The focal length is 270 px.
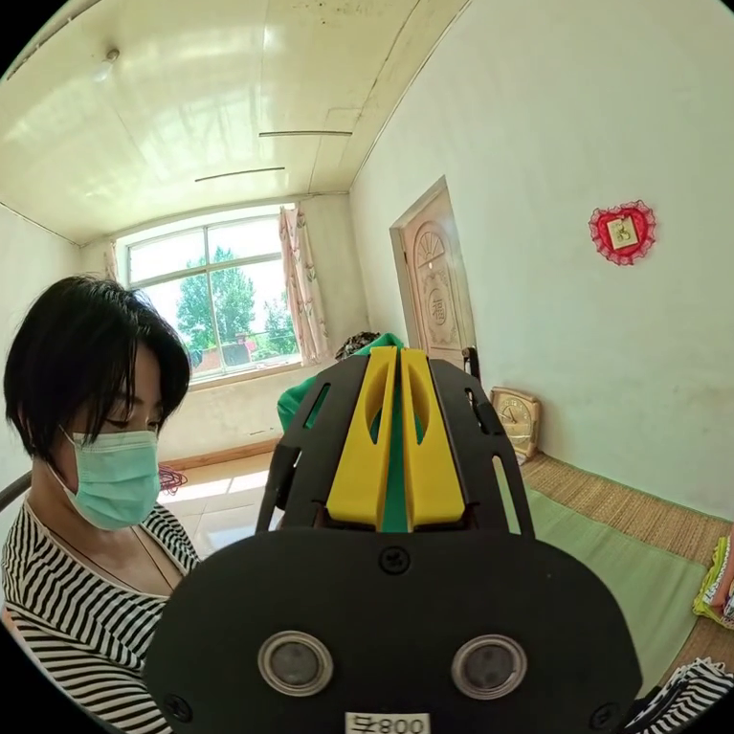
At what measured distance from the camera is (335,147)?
6.666ft

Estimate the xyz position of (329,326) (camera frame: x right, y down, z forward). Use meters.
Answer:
(-0.439, -0.466, 3.096)

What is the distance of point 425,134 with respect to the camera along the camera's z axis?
54.68 inches

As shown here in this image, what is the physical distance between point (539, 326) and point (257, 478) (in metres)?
2.702

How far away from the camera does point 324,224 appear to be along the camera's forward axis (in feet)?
9.624

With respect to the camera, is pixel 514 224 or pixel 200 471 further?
pixel 200 471

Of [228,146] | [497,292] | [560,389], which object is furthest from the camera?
[228,146]

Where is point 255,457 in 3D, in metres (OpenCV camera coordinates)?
(-1.319, 1.070, 2.947)

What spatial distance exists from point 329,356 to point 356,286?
0.892 m

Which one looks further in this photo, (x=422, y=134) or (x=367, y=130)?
(x=367, y=130)

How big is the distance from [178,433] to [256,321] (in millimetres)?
1663

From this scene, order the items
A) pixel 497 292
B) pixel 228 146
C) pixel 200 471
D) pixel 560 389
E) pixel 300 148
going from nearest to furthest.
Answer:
1. pixel 560 389
2. pixel 497 292
3. pixel 228 146
4. pixel 300 148
5. pixel 200 471

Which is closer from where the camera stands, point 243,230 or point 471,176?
point 471,176

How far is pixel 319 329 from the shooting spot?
118.41 inches

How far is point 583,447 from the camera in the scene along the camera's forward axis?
91.0cm

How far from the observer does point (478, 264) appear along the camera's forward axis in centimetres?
133.1

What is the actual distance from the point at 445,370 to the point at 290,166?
3.029 m

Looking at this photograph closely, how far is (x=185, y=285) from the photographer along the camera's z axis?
2758 mm

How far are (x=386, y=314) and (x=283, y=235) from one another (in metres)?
1.494

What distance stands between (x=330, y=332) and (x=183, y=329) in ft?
5.981

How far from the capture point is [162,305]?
271.1cm

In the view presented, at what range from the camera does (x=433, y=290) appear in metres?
1.939

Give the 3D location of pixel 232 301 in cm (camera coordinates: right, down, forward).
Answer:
(-161.8, -75.0, 293.1)
